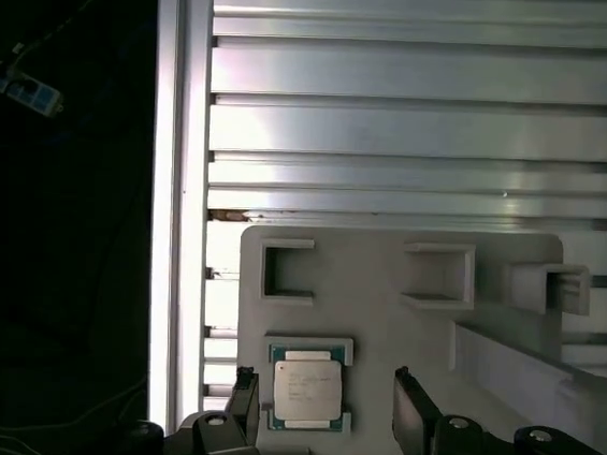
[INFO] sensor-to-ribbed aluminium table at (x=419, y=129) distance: 0.295 metres
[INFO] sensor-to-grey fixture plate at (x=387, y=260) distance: 0.284 metres
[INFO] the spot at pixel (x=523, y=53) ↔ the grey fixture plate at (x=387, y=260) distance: 0.172 metres
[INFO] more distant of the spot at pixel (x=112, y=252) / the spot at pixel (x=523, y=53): The spot at pixel (x=112, y=252)
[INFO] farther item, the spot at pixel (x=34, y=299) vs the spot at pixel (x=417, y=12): The spot at pixel (x=34, y=299)
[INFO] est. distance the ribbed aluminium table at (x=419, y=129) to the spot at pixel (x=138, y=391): 1.070 metres
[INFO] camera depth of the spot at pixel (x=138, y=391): 1.090 metres
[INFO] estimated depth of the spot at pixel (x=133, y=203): 1.108 metres
